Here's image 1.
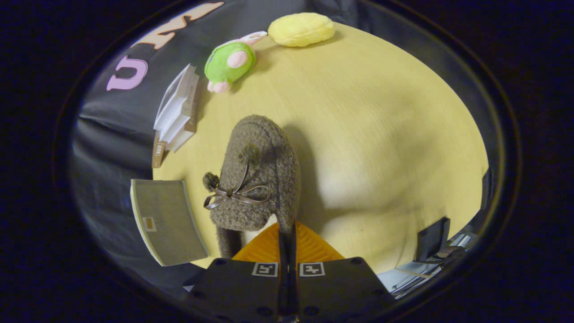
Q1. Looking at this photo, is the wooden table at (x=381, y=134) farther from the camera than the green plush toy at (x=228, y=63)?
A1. no

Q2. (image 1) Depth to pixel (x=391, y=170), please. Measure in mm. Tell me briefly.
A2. The range from the camera to pixel (x=391, y=170) is 165 millimetres.

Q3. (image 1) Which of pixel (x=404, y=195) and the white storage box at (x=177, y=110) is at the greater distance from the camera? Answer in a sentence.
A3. Comparing how far pixel (x=404, y=195) and the white storage box at (x=177, y=110) are from the camera, the farther is the white storage box at (x=177, y=110).

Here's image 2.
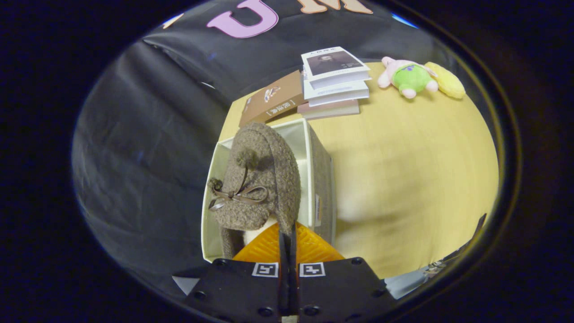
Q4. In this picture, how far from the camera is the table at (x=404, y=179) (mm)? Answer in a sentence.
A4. Relative to the camera, the table at (x=404, y=179) sits at a depth of 240 millimetres.

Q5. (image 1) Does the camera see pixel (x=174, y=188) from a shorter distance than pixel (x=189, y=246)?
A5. no

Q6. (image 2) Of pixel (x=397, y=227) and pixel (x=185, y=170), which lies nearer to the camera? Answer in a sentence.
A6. Weighing pixel (x=397, y=227) against pixel (x=185, y=170) for camera distance, the nearer is pixel (x=397, y=227).

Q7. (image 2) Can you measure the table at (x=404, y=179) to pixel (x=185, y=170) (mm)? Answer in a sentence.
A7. Measured point to point, the table at (x=404, y=179) and pixel (x=185, y=170) are 825 millimetres apart.

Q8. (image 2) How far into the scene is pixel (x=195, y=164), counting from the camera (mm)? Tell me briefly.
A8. Looking through the camera, pixel (x=195, y=164) is about 639 millimetres away.

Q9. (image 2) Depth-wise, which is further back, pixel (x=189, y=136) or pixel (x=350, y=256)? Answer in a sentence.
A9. As for pixel (x=189, y=136) and pixel (x=350, y=256), the farther away is pixel (x=189, y=136).

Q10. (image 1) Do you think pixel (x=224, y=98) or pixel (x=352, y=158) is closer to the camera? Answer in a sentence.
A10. Of pixel (x=224, y=98) and pixel (x=352, y=158), the camera is closer to pixel (x=352, y=158).

